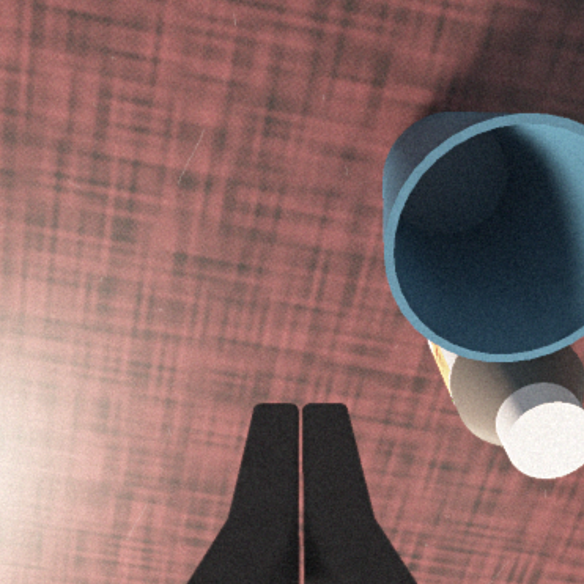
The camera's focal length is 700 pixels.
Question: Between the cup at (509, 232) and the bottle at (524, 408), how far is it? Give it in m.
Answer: 0.088

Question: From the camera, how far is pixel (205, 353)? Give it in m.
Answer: 0.342

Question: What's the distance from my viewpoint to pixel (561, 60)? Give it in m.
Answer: 0.292

